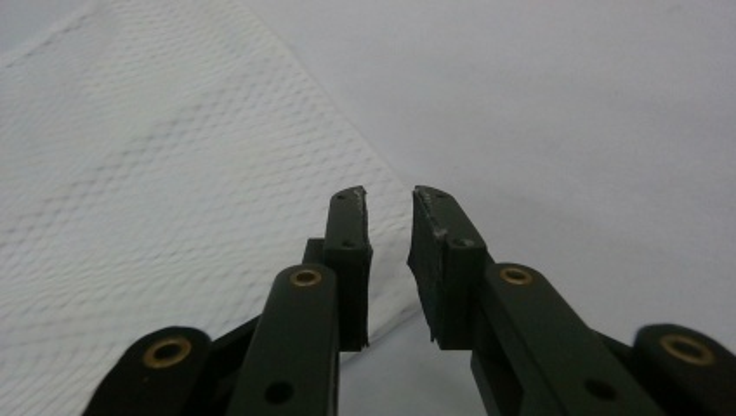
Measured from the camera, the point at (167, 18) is 24.0 centimeters away.
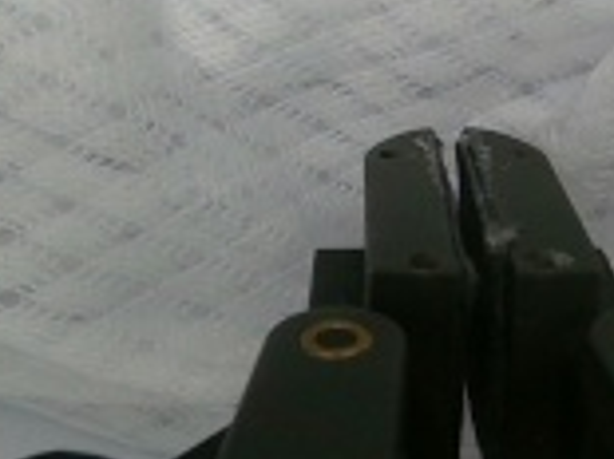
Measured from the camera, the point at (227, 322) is 10.9 centimeters away.
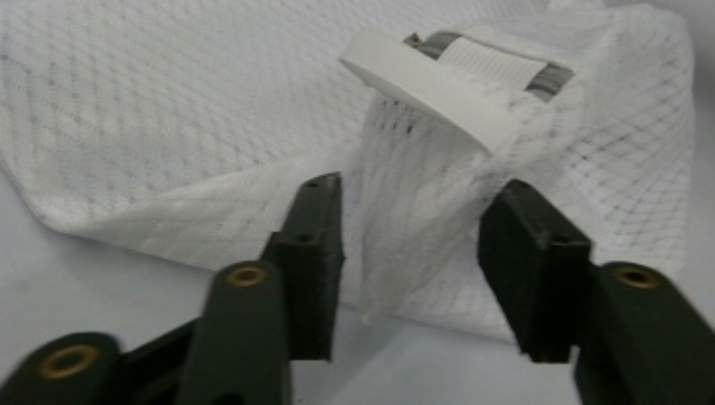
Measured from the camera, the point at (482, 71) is 10.3 centimeters away.
